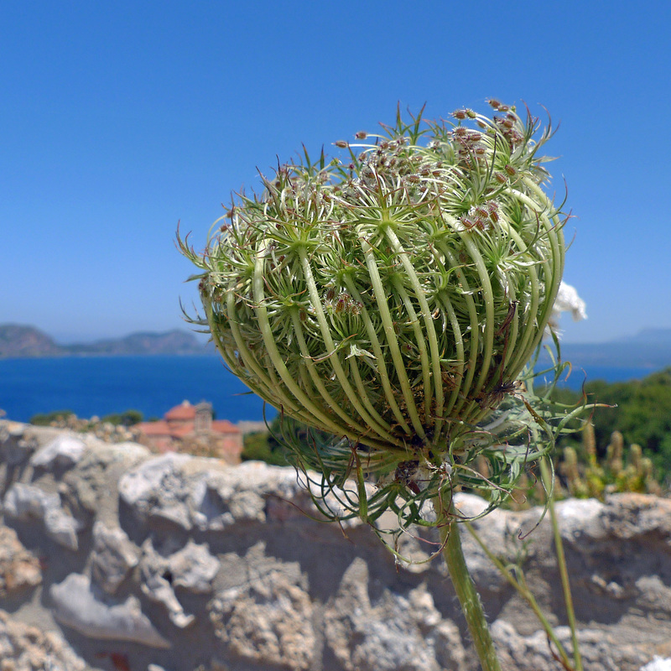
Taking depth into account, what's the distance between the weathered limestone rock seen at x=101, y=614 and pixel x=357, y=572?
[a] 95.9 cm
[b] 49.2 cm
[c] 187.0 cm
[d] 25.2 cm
b
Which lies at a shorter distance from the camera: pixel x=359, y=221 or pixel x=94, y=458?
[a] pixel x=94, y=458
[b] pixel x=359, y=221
b
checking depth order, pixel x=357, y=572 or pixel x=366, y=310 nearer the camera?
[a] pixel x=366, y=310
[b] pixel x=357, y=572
a
